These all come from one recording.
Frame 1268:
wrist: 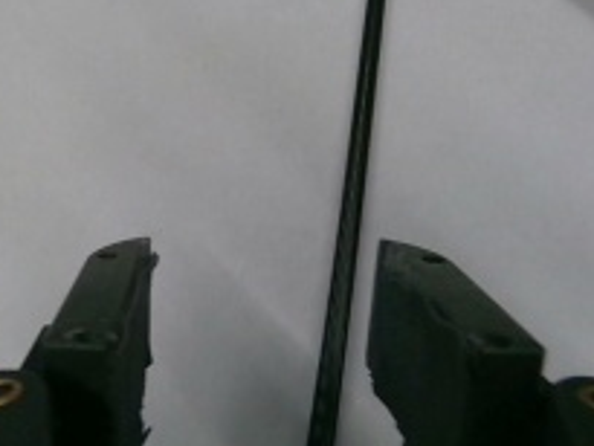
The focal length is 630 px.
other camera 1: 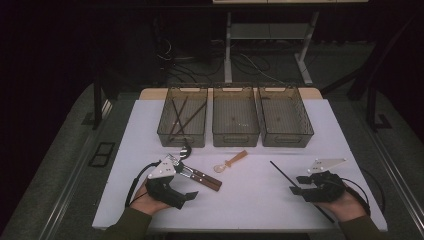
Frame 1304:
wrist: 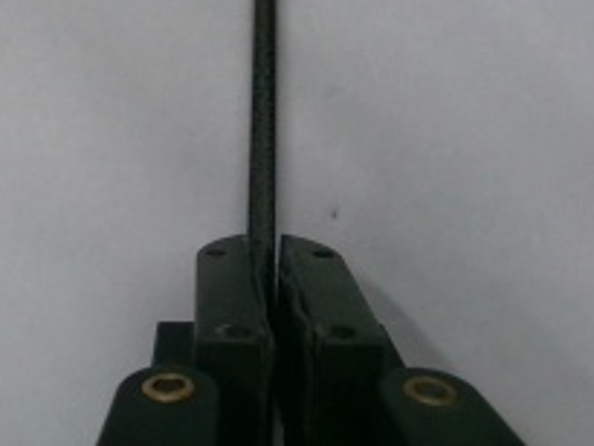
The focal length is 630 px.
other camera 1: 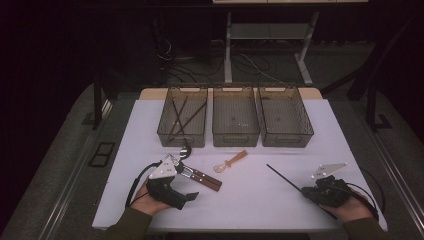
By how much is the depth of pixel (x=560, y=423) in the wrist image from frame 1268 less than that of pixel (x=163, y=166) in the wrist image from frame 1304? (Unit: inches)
1.9 in

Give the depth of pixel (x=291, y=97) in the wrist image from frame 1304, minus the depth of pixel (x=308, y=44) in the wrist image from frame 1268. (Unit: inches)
-1.5 in

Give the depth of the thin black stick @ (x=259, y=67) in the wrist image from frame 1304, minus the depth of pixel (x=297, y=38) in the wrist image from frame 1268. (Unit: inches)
-1.5 in

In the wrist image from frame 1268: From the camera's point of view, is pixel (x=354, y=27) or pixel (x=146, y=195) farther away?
Pixel (x=354, y=27)

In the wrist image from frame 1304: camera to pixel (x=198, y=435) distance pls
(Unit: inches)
About 2.4 in

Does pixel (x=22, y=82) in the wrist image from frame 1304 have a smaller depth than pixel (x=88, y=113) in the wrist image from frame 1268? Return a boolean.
True

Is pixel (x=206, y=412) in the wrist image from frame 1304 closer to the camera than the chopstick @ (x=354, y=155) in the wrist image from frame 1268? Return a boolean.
True

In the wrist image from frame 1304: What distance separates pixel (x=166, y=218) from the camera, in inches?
About 4.4 in

